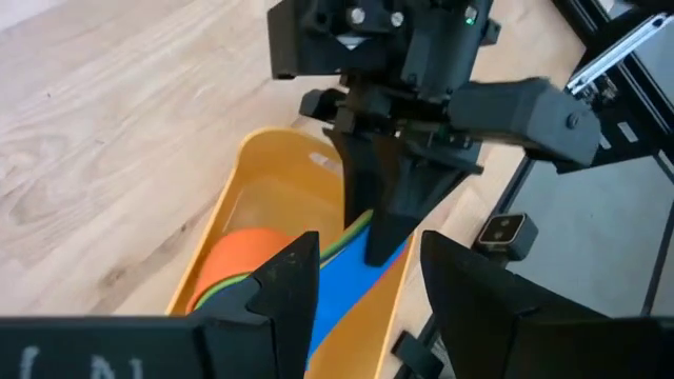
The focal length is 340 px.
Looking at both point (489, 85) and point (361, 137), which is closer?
point (489, 85)

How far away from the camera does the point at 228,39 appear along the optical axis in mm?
315

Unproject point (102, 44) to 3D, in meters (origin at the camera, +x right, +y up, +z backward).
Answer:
(-0.190, 0.119, -0.271)

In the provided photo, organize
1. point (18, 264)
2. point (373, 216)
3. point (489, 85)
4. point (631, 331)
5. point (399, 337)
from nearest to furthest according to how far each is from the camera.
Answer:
point (631, 331) → point (489, 85) → point (373, 216) → point (18, 264) → point (399, 337)

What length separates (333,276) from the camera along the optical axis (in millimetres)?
183

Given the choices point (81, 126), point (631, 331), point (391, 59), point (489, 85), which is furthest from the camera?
point (81, 126)

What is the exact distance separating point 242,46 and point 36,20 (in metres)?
0.152

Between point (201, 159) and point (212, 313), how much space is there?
0.250 meters

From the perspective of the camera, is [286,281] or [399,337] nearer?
[286,281]

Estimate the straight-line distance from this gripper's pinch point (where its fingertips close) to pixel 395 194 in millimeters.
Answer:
68

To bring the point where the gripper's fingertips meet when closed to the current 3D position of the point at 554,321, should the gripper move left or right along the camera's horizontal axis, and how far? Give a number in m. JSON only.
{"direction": "right", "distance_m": 0.025}

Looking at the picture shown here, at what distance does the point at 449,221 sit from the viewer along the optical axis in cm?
37.9

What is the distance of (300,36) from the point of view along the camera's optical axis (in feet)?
0.460

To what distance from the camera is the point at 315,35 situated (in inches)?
5.54

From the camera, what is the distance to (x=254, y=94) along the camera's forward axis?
0.315m

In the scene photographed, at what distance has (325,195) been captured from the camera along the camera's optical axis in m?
0.312

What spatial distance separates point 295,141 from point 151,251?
0.452 ft

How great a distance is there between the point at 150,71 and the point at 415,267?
30.3cm

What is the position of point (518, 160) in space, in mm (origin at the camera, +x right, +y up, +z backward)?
(236, 43, -448)

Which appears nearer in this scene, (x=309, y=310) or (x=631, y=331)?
(x=631, y=331)

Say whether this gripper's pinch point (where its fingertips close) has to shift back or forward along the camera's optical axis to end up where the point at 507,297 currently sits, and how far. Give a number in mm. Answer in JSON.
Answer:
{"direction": "back", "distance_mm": 45}

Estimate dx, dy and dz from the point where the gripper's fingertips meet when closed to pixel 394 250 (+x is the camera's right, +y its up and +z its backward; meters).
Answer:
(0.020, -0.012, -0.077)

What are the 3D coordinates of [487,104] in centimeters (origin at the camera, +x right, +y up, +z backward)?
(5.2, 3.1, -11.9)

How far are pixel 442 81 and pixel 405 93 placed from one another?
1.8cm

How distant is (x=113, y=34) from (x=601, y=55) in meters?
0.634

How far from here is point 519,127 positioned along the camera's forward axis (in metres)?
0.113

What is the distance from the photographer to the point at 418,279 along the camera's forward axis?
349 millimetres
